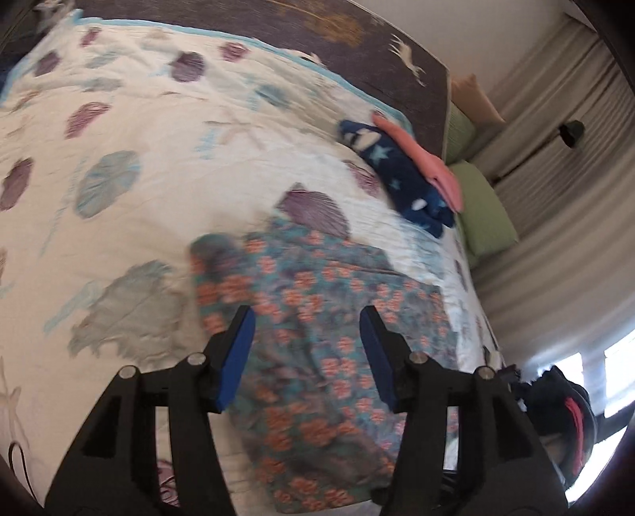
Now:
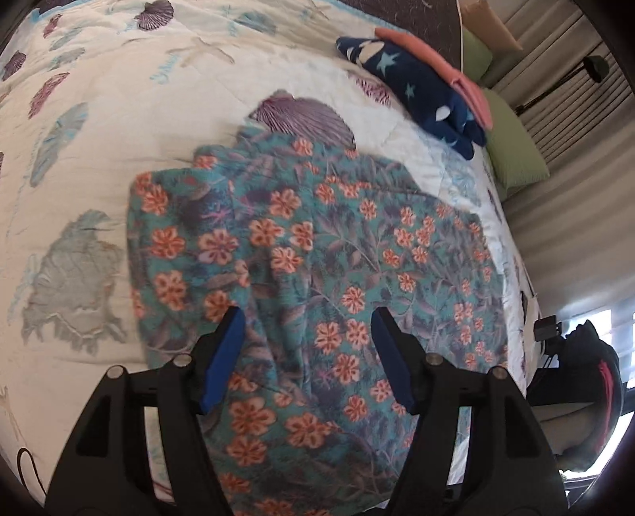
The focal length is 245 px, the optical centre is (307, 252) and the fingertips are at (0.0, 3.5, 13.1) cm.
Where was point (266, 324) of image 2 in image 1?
[293, 355]
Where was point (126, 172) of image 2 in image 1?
[183, 235]
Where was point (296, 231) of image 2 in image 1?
[312, 299]
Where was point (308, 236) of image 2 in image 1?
[320, 303]
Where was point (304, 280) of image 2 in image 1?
[316, 330]
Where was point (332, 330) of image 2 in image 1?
[332, 363]
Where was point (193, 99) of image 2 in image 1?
[233, 181]
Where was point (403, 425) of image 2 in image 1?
[380, 433]
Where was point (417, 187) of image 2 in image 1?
[391, 268]
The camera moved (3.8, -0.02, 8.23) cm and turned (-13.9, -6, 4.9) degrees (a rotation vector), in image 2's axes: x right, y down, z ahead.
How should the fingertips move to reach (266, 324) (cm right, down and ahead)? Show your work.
Match in image 1: (293, 355)
Lens distortion: small
With the camera's turn undone = (293, 355) rotated by (13.9, 6, -4.9) degrees = (325, 290)
Disparity in x = 325 - 266 = 59 px
Pixels from centre = 325 - 307 = 18 px
Depth = (focal length × move right - pixels from centre × move ahead) / disparity = (245 × 3.8 - 18 × 8.23) / 59 = (931 - 148.14) / 59 = 782.86 / 59 = 13.3 cm
Right of the camera ≈ -2.3 cm
Down from the camera ≈ 4.1 cm
Offset = (right, down, depth) - fingertips = (-2.3, 4.1, 13.3) - (0.0, 3.5, 13.1) = (-2.3, 0.6, 0.2) cm
Would closing now pinch that exact spot? maybe
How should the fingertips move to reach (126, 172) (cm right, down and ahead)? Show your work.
Match in image 1: (183, 235)
Lens distortion: too large to triangulate
Estimated depth ≈ 14.2 cm
Right of the camera ≈ -14.0 cm
Down from the camera ≈ -6.2 cm
Offset = (right, down, depth) - fingertips = (-14.0, -6.2, 14.2) - (0.0, 3.5, 13.1) = (-14.0, -9.7, 1.1) cm
Would closing now pinch that exact spot? no
